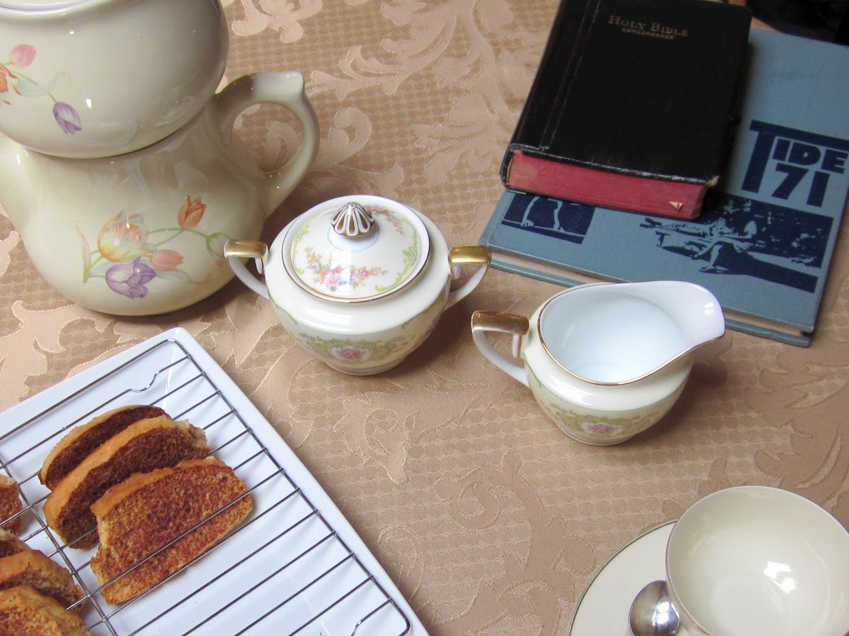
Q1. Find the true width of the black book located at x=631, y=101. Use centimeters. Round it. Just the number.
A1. 15

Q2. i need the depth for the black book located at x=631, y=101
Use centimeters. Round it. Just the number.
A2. 79

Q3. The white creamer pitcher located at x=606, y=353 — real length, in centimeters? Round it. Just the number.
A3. 14

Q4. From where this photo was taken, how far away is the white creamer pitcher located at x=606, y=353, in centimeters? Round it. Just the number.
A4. 70

